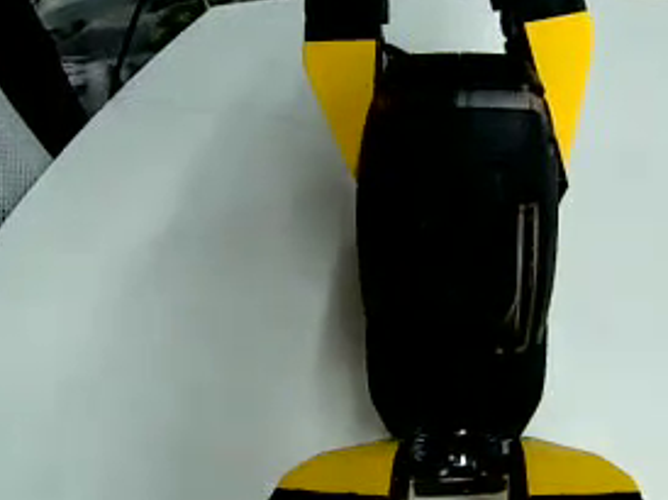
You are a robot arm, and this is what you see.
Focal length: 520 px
### Who's closer to the camera, the end hook at 459,457 or point 164,279?
The end hook at 459,457.

### the depth at the case at 454,257?
0.104 m.

### Compute the norm of the vector from the end hook at 459,457 to the case at 454,257.
0.051 m.

### Which one is closer up, point 613,374 or point 625,125?
Point 613,374.

### Does the gap between the lens and point 186,374 exceed 0.3 m?
No.

### Tell which is farther away: point 266,396 or point 223,250.
Point 223,250.

### So how far is point 186,374 from point 123,186?
0.131 m.

